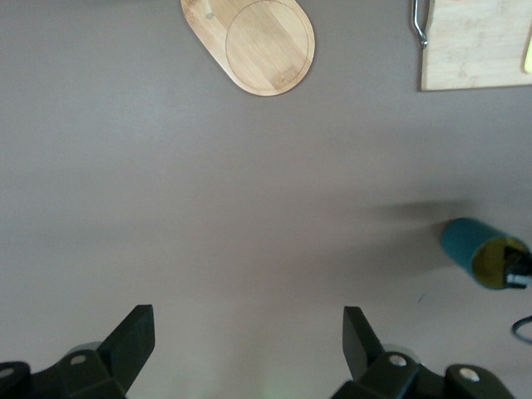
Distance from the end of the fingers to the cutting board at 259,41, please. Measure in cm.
Looks like 42.3cm.
